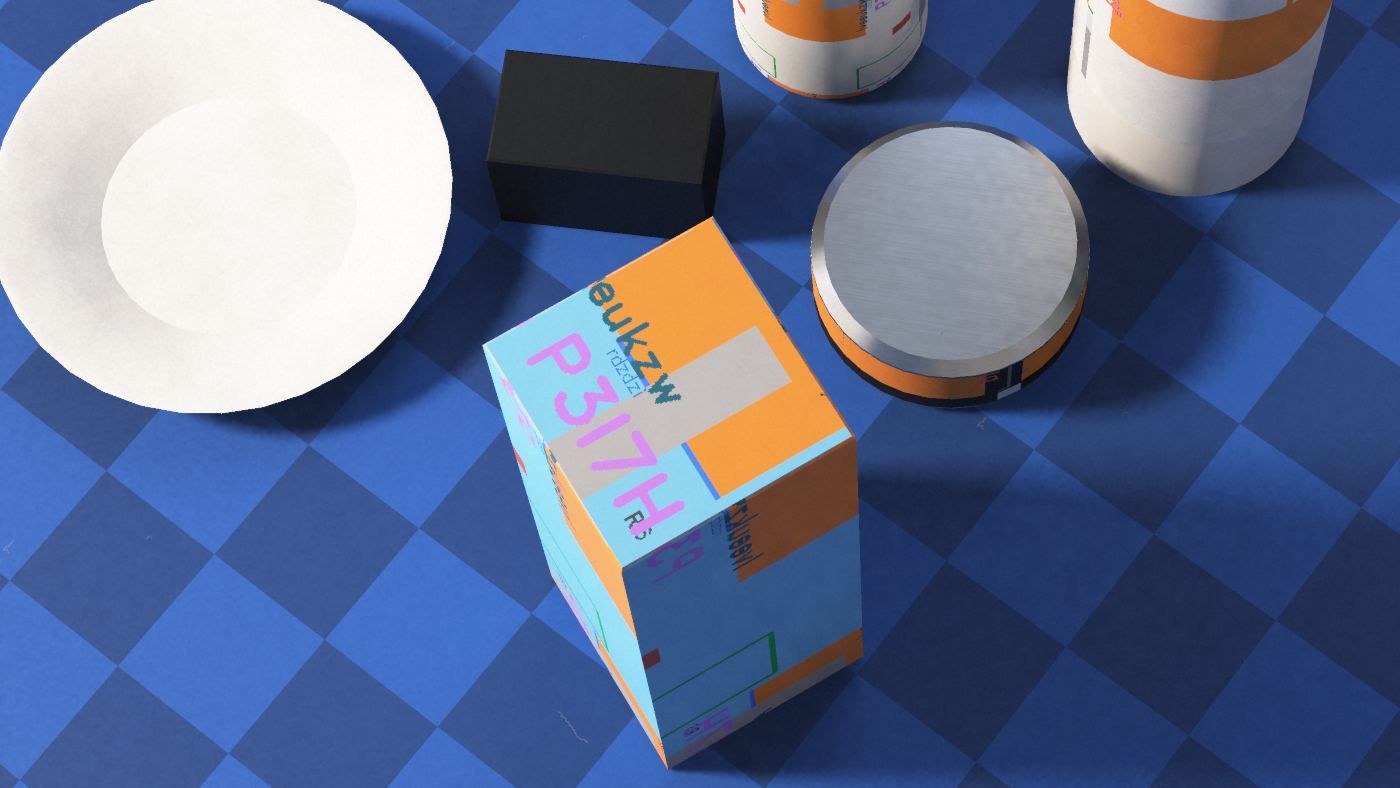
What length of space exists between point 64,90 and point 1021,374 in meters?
0.318

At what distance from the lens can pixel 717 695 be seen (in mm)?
1020

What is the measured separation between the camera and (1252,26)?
1008 mm

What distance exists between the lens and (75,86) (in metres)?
1.134

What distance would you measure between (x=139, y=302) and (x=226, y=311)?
0.092 ft

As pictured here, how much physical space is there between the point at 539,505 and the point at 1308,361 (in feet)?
0.846

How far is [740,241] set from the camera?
112.0cm

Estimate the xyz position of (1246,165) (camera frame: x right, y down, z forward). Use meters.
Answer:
(0.170, -0.071, 1.104)

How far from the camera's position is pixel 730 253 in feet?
2.976

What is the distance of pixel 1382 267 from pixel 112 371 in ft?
1.299

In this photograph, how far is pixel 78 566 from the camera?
1.093 meters

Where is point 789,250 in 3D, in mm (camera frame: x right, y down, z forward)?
(28, -45, 1118)

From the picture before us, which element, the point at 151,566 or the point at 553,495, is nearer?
the point at 553,495

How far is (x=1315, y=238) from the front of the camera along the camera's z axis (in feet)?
3.643

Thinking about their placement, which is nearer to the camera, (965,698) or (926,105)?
(965,698)

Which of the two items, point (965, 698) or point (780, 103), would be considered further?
point (780, 103)

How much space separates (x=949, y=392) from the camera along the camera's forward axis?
1.079m

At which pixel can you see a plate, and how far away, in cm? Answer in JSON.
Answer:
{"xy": [221, 201], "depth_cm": 113.0}

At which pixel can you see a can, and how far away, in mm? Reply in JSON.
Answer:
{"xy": [949, 264], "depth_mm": 1076}
